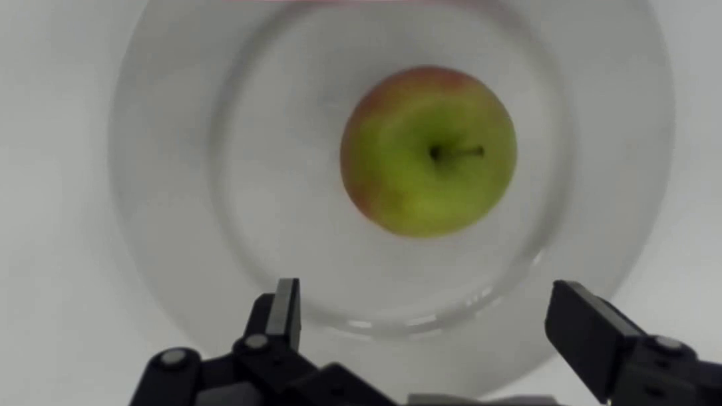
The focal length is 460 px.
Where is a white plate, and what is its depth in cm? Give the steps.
Position in the image: (248, 75)
Edge pixels: (116, 198), (660, 198)
Apparent size = 660 - 116 = 544 px
Physical size ~ 25.3 cm
Distance from the camera = focal length * physical size / apparent size = 460 * 25.3 / 544 = 21.4 cm
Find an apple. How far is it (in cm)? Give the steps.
Position in the image: (428, 138)
Edge pixels: (340, 151), (516, 151)
Apparent size = 516 - 340 = 176 px
Physical size ~ 7.3 cm
Distance from the camera = focal length * physical size / apparent size = 460 * 7.3 / 176 = 19.1 cm
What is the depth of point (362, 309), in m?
0.240
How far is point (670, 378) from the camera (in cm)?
9.5
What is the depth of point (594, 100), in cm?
20.9
